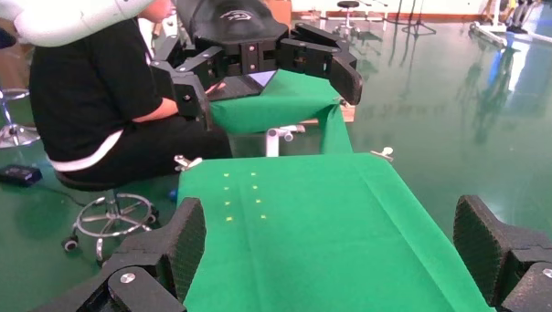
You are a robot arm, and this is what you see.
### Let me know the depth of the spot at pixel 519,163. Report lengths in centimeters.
213.0 centimeters

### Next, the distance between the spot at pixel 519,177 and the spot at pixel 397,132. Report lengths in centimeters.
76.1 centimeters

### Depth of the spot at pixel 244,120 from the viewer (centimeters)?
154.2 centimeters

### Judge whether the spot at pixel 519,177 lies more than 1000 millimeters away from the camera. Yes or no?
yes

